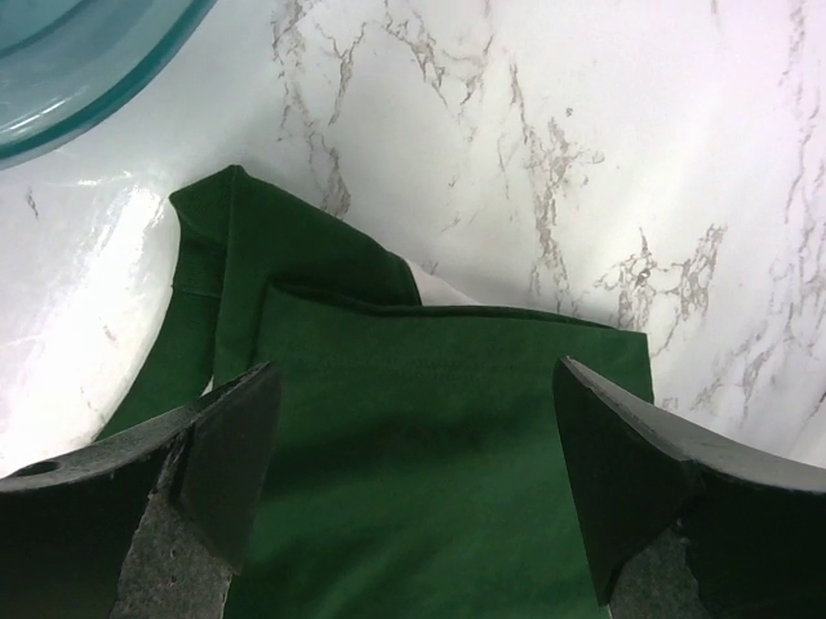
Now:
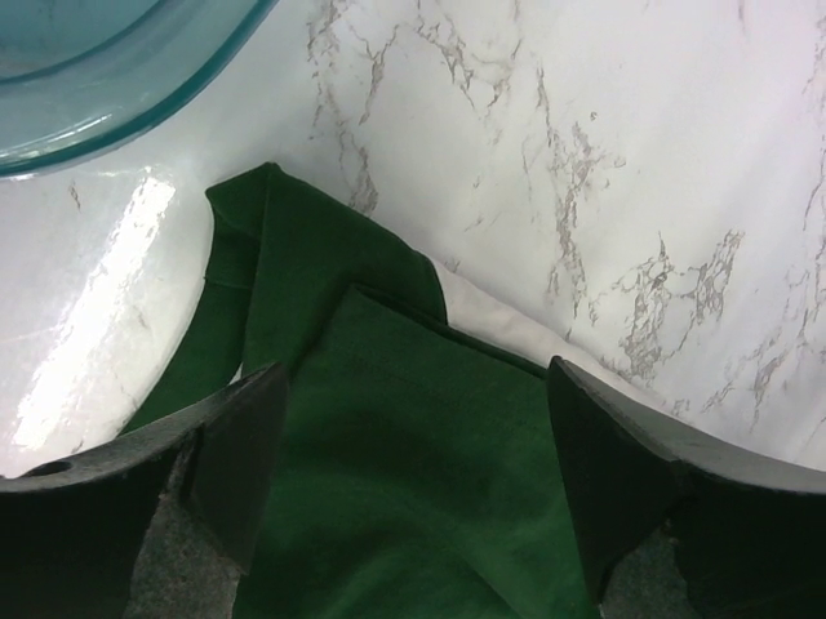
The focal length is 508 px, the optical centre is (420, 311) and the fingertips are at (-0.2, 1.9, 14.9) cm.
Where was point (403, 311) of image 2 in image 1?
[383, 314]
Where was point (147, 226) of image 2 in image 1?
[109, 234]
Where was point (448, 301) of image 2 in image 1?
[425, 303]
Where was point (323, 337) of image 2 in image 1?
[299, 343]
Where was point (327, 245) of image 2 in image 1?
[297, 249]
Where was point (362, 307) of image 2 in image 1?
[337, 311]
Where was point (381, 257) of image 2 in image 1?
[355, 260]
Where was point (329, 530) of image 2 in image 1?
[311, 540]
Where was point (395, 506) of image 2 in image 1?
[380, 512]
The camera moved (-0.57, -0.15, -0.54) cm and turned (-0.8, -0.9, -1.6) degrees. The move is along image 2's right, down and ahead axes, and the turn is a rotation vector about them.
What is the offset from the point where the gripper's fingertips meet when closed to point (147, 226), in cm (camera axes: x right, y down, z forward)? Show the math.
Same point in image 1: (109, 234)
Lens distortion: small
With the camera's turn undone = (109, 234) rotated by (0.8, 0.9, 1.6) degrees = (122, 219)
Parallax in x = 122 − 147 = -25 px
Pixels from centre = 122 − 420 = -298 px
Depth = (focal length × move right − pixels from centre × move ahead) / parallax = (508 × (-0.57) − (-298) × (-0.54)) / (-25) = (-289.56 − 160.92) / (-25) = -450.48 / (-25) = 18.0 cm
Right of the camera ≈ -9.8 cm
Down from the camera ≈ -3.1 cm
From the fingertips = (right, down, depth) − fingertips = (-9.8, -3.1, 18.0) − (-0.2, 1.9, 14.9) = (-9.6, -5.0, 3.1) cm
Between the fingers? no
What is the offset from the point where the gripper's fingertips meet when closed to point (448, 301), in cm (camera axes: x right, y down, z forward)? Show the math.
Same point in image 1: (425, 303)
Lens distortion: small
With the camera's turn undone = (425, 303) rotated by (0.8, 0.9, 1.6) degrees = (433, 296)
Parallax in x = 433 − 448 = -15 px
Pixels from centre = 433 − 420 = 13 px
Depth = (focal length × move right − pixels from centre × move ahead) / parallax = (508 × (-0.57) − 13 × (-0.54)) / (-15) = (-289.56 − (-7.02)) / (-15) = -282.54 / (-15) = 18.8 cm
Right of the camera = (x − centre x) × depth / focal length = (448 − 420) × 18.8 / 508 = 1.0 cm
Down from the camera = (y − centre y) × depth / focal length = (301 − 311) × 18.8 / 508 = -0.4 cm
From the fingertips = (right, down, depth) − fingertips = (1.0, -0.4, 18.8) − (-0.2, 1.9, 14.9) = (1.2, -2.3, 3.9) cm
Between the fingers? no
